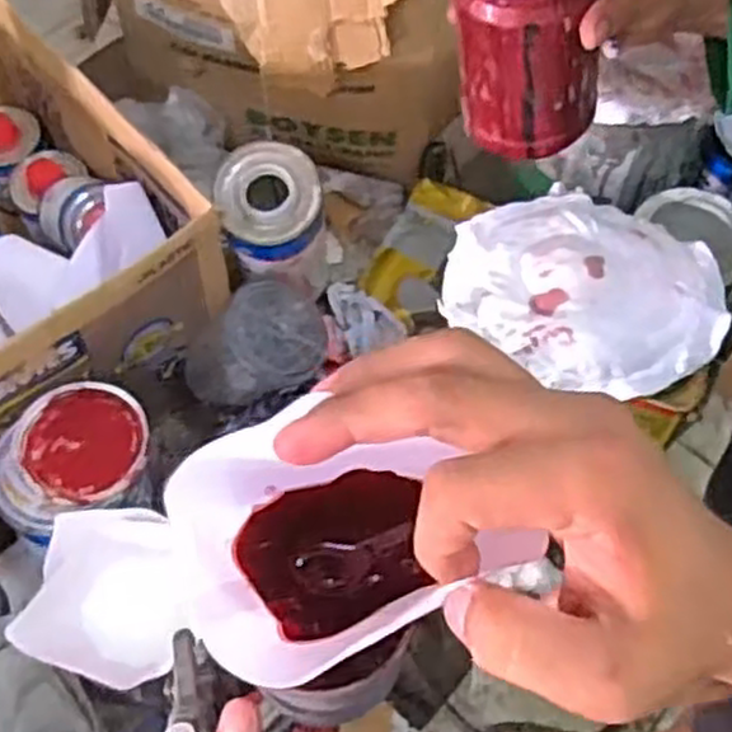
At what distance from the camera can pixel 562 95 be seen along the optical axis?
0.620m

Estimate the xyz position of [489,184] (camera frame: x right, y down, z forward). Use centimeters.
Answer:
(12.7, -18.4, 95.5)

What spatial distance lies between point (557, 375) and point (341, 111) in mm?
451

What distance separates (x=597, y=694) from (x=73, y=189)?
0.716m

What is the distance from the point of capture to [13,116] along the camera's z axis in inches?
36.02

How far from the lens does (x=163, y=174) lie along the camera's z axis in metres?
0.743

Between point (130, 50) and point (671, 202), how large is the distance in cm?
53.2

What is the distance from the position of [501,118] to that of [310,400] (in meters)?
0.410

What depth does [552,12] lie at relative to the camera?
561 mm

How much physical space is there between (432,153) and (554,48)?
367 mm

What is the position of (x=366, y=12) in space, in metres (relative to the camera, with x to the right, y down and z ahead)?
(0.001, -0.284, 0.757)

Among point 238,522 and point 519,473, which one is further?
point 238,522

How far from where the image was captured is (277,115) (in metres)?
0.908

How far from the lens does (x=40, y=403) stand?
2.270 feet

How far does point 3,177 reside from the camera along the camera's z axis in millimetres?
919

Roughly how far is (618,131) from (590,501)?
22.74 inches

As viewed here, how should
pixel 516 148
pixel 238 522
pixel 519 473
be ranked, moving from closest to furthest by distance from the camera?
1. pixel 519 473
2. pixel 238 522
3. pixel 516 148

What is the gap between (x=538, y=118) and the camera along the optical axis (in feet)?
2.072

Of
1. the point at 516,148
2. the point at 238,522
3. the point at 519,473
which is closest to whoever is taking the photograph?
the point at 519,473

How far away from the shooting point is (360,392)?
278mm

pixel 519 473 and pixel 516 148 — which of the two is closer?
pixel 519 473

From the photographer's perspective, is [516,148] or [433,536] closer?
[433,536]

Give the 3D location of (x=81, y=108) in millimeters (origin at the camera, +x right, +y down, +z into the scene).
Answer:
(-246, -223, 822)
